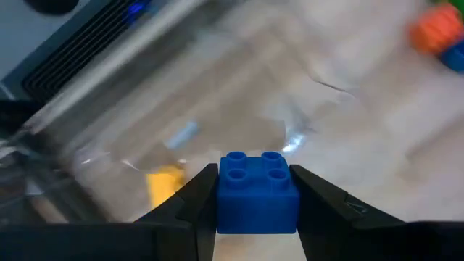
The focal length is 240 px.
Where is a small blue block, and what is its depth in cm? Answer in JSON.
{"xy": [258, 194], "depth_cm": 8.9}
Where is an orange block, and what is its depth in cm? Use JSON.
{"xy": [437, 31], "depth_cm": 21.8}
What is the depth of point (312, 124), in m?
0.25
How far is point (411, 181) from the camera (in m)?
0.25
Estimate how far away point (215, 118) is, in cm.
24.5
